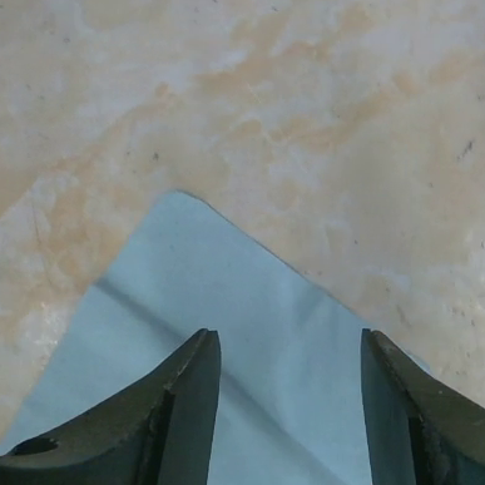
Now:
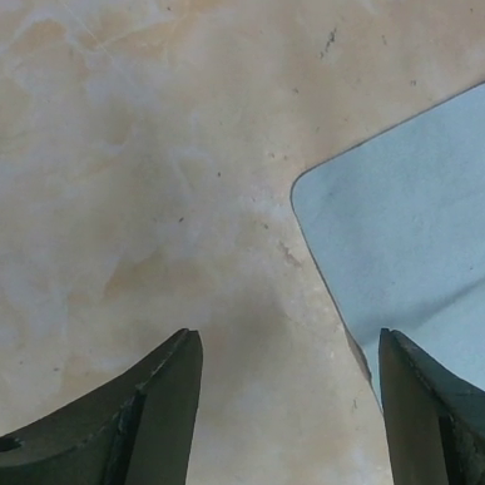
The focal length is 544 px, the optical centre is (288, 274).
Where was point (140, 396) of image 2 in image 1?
on the gripper
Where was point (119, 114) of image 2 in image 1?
[288, 189]
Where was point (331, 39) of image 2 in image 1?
[469, 147]
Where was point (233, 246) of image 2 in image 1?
[357, 301]
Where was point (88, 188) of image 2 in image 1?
[256, 238]
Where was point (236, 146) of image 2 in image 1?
[373, 222]
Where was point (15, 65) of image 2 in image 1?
[226, 148]
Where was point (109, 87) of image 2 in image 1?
[285, 168]
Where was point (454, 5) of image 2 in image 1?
out of view
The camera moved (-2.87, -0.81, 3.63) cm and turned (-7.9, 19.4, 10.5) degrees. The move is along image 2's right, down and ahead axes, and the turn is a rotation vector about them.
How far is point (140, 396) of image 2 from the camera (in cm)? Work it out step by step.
Same point in image 1: it moves with the camera, so can't triangulate
Estimated depth ≈ 9.5 cm
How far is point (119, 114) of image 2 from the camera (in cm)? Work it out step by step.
Same point in image 1: (288, 189)
Lens distortion: small
Corrected for the turn = (288, 189) rotated by (7.9, -19.4, -10.5) degrees = (69, 121)
Shift in x = 69 - 119 = -50 px
Pixels from centre = 69 - 288 = -219 px
Depth = (focal length × move right - pixels from centre × move ahead) / shift = (544 × (-2.87) - (-219) × 3.63) / (-50) = (-1561.28 - (-794.97)) / (-50) = -766.31 / (-50) = 15.3 cm
